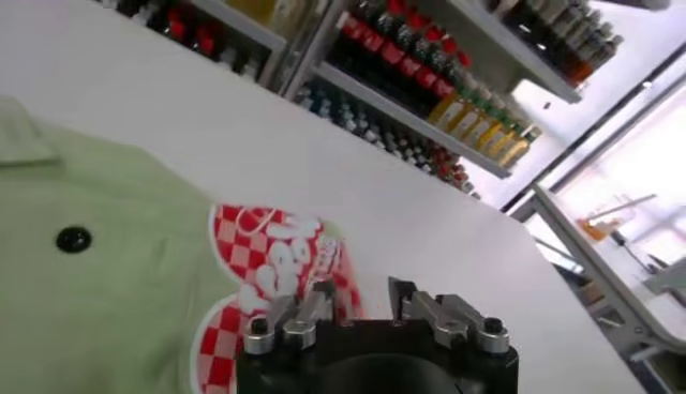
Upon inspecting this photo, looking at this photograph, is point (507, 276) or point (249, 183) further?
point (507, 276)

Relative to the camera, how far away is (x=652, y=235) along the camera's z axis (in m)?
2.607

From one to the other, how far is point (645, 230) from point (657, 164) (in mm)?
563

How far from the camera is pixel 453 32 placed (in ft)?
4.449

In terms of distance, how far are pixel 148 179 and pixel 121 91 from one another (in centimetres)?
11.3

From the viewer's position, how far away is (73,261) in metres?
0.202

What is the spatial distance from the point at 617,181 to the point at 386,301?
279.7 cm

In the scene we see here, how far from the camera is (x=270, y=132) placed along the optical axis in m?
0.431

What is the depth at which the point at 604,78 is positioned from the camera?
178.8 cm

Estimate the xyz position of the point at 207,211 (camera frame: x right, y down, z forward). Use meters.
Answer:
(-0.110, 0.007, 0.285)

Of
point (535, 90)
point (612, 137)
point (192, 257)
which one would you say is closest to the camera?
point (192, 257)

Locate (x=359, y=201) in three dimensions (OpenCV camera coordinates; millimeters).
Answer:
(20, -1, 440)

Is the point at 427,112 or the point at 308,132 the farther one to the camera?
the point at 427,112

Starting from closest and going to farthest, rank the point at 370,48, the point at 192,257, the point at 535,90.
the point at 192,257 → the point at 370,48 → the point at 535,90

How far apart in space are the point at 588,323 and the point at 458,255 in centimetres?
32.3

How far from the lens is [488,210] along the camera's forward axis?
706 mm

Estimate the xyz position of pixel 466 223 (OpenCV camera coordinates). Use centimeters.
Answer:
(20.9, 3.4, 59.8)

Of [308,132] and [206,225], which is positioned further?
[308,132]

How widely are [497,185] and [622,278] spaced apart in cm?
118.3

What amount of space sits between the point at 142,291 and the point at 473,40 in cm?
150.5

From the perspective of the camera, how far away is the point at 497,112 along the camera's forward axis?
1241 millimetres

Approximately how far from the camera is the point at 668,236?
2.592 meters

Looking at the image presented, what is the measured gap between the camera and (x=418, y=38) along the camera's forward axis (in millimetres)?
1057
